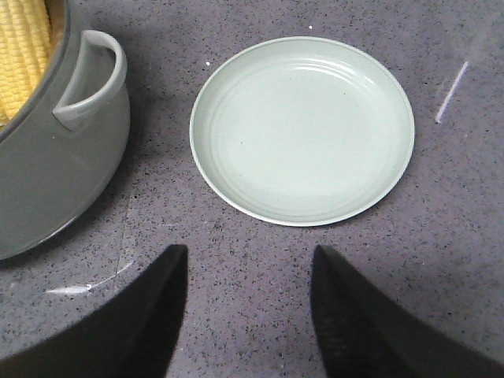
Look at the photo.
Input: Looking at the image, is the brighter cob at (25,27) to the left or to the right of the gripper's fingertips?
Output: left
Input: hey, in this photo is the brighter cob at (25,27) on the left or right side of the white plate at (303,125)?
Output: left
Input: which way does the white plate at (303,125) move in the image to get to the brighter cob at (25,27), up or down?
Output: up
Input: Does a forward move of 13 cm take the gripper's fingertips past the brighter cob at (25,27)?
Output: no
